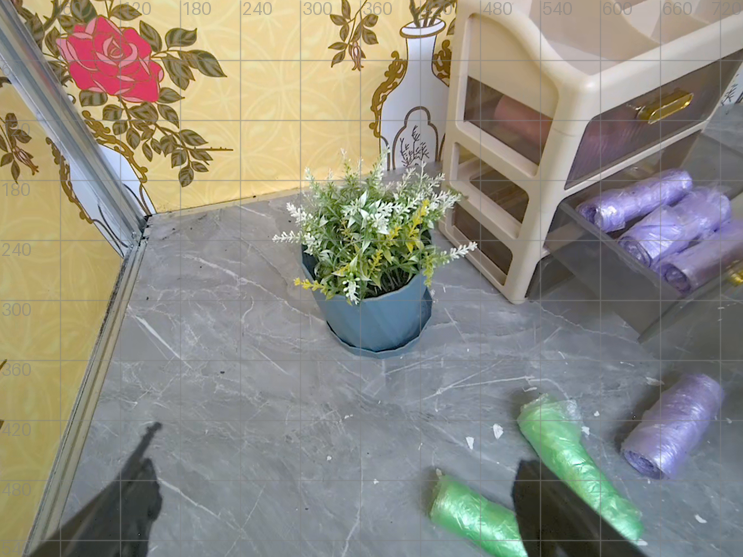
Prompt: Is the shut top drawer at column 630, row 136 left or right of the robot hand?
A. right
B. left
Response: A. right

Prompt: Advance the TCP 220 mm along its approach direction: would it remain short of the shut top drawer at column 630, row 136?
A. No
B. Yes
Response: B. Yes

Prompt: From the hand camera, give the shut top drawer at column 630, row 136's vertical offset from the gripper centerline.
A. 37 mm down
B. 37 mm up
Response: B. 37 mm up

